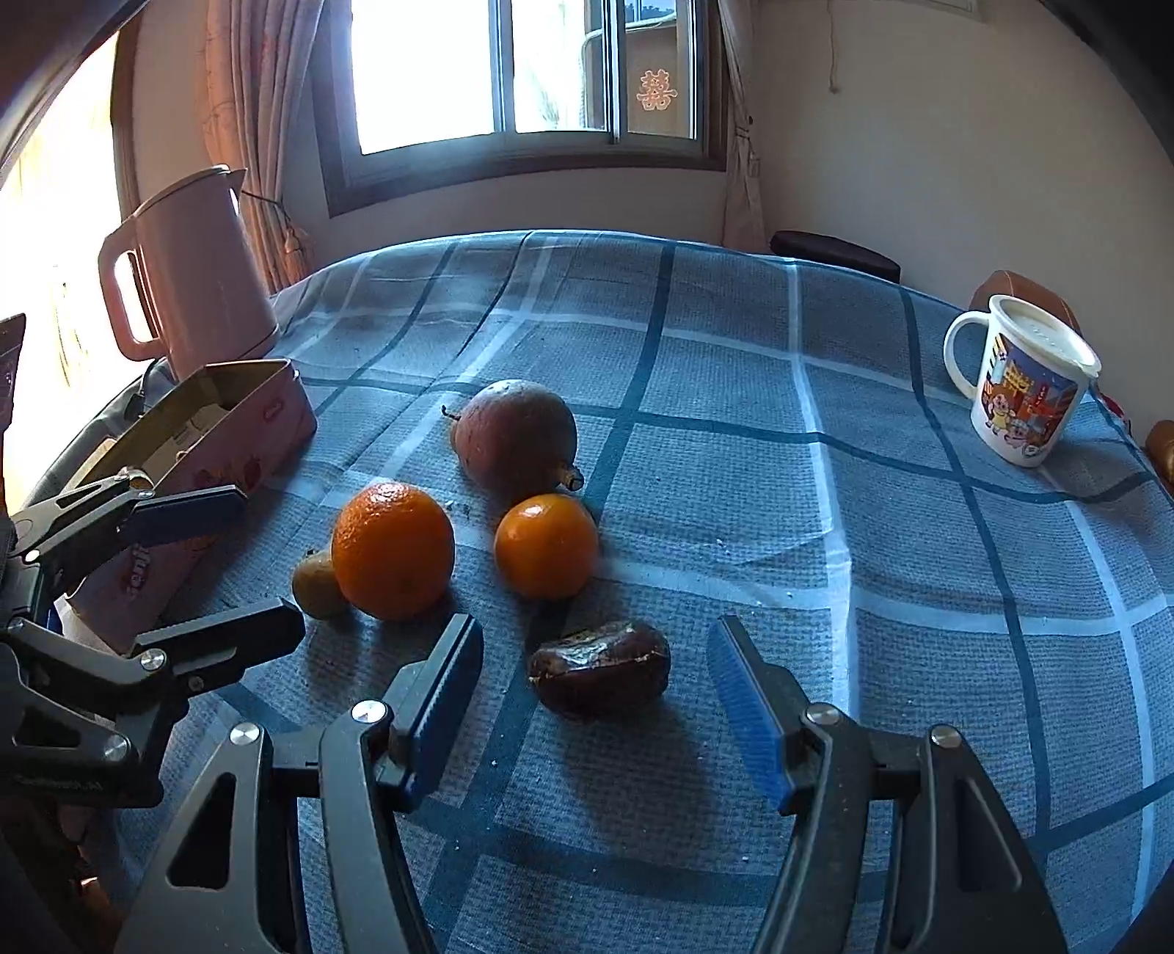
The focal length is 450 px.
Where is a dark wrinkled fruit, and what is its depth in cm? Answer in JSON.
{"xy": [600, 677], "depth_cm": 10.4}
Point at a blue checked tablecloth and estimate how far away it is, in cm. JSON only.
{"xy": [734, 470], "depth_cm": 20.5}
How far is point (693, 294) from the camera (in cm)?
31.2
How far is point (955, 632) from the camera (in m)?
0.13
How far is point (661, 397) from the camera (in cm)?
25.2
